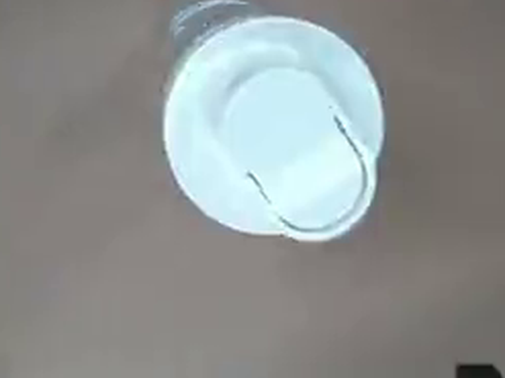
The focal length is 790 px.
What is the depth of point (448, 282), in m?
0.47
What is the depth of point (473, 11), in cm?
45.3
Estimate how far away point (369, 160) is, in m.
0.19
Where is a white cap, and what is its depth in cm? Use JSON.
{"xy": [274, 123], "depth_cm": 18.1}
